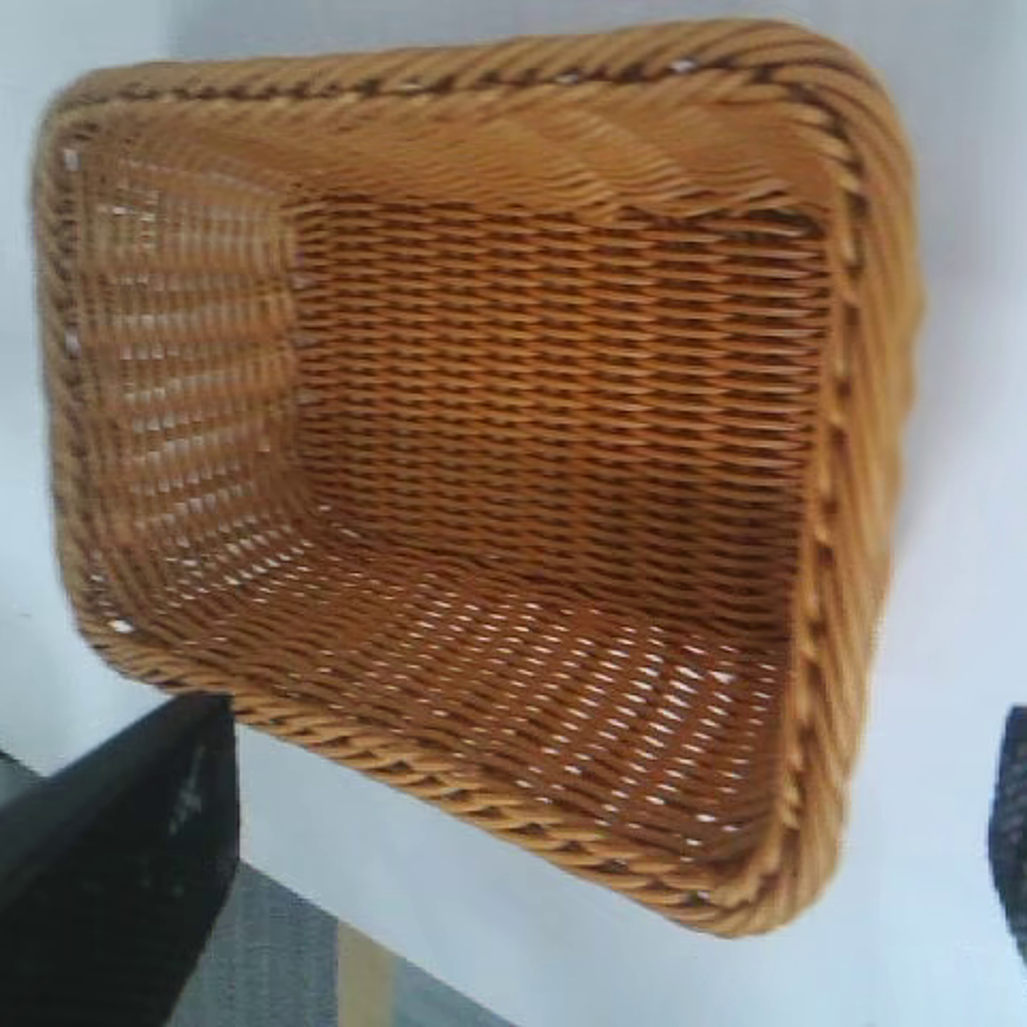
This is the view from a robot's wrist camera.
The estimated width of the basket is 19 cm.
